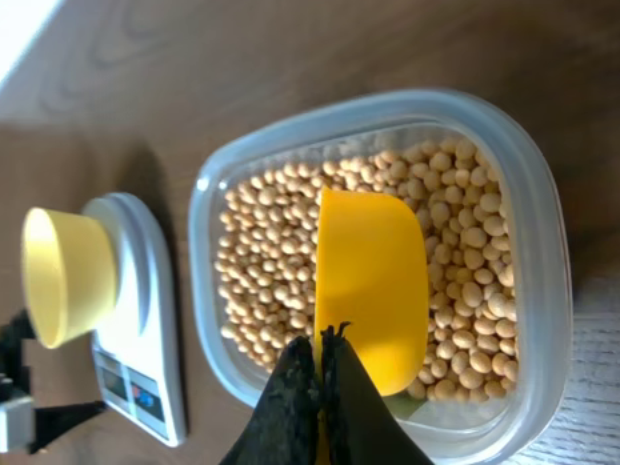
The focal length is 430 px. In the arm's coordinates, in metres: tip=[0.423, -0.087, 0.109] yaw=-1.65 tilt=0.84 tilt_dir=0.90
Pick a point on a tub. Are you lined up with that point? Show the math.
Tub: pixel (543, 252)
Spot straight below the gripper: (451, 325)
Offset right in the image ~ 0.035 m
Offset up in the image ~ 0.028 m
Image right, in the arm's axes = (cos(yaw), sin(yaw)) = (cos(-1.65), sin(-1.65)) = (-0.079, -0.997)
Image up, in the arm's axes = (-sin(yaw), cos(yaw)) = (0.997, -0.079)
Move = offset right * image right + offset up * image up = 0.035 * (-0.079, -0.997) + 0.028 * (0.997, -0.079) = (0.025, -0.037) m
Target = tip + move = (0.423, -0.087) + (0.025, -0.037) = (0.448, -0.124) m
Distance to move = sqrt(0.025**2 + (-0.037)**2) = 0.045 m
Lined up (within 0.02 m)? 0.045 >= 0.02, so no
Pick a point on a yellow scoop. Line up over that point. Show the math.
Yellow scoop: pixel (374, 279)
Spot straight below the gripper: (451, 325)
Offset right in the image ~ 0.001 m
Offset up in the image ~ 0.020 m
Image right, in the arm's axes = (cos(yaw), sin(yaw)) = (cos(-1.65), sin(-1.65)) = (-0.079, -0.997)
Image up, in the arm's axes = (-sin(yaw), cos(yaw)) = (0.997, -0.079)
Move = offset right * image right + offset up * image up = 0.001 * (-0.079, -0.997) + 0.020 * (0.997, -0.079) = (0.020, -0.003) m
Target = tip + move = (0.423, -0.087) + (0.020, -0.003) = (0.443, -0.090) m
Distance to move = sqrt(0.020**2 + (-0.003)**2) = 0.02022 m
Already lined up (within 0.02 m)? 0.02022 >= 0.02, so no
